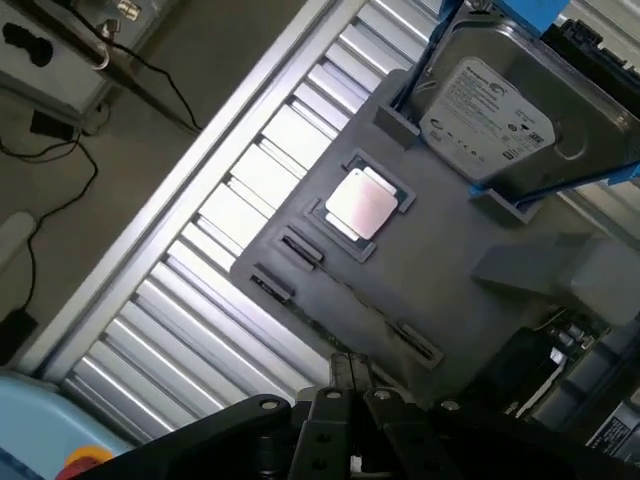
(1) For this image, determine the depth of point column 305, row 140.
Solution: I'd say 12 in.
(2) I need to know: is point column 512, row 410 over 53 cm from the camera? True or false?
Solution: False.
